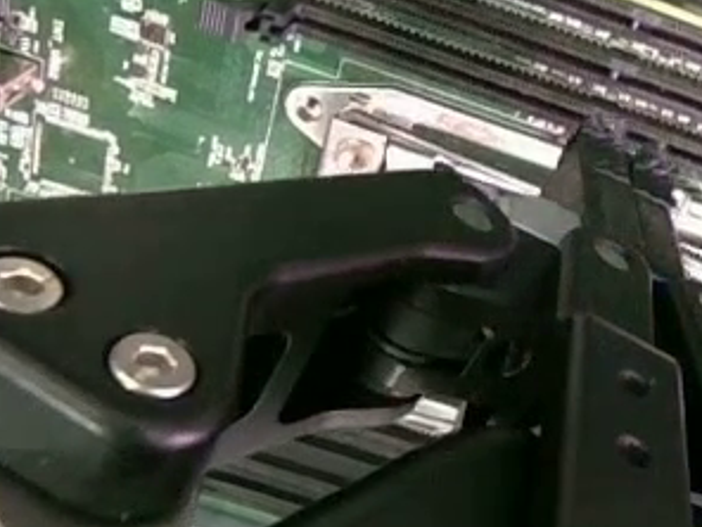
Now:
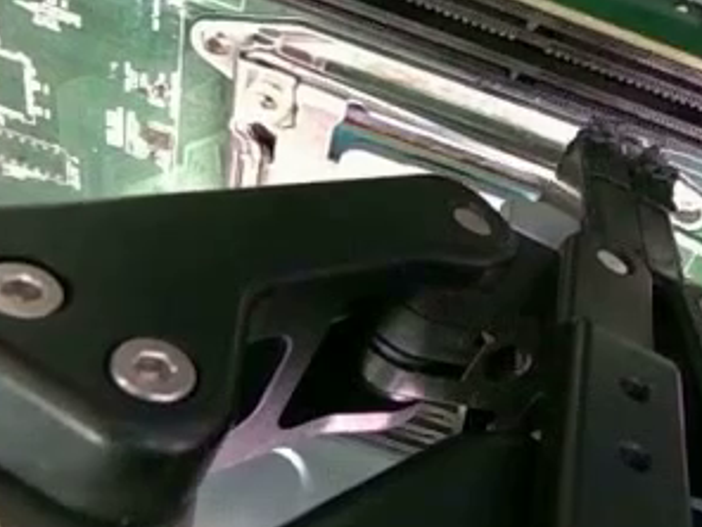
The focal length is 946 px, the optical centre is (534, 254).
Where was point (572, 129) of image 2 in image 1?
hidden
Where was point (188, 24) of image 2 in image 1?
[284, 93]
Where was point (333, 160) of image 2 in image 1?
hidden
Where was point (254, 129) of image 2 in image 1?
hidden
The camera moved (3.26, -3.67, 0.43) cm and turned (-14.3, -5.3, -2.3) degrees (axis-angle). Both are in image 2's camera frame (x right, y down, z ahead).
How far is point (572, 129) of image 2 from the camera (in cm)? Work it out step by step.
Same point in image 1: hidden, so can't triangulate
Estimated depth: about 16.9 cm
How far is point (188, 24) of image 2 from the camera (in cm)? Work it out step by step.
Same point in image 1: (284, 93)
Lens distortion: small
With the camera's turn undone = (284, 93) rotated by (14.3, 5.3, 2.3) degrees = (372, -169)
Shift in y = -169 - 24 = -193 px
Pixels from centre = -169 - 254 = -423 px
Depth = (focal length * move down - pixels from centre * move ahead) / shift = (946 * (-3.67) - (-423) * 0.43) / (-193) = (-3471.82 - (-181.89)) / (-193) = -3289.93 / (-193) = 17.0 cm
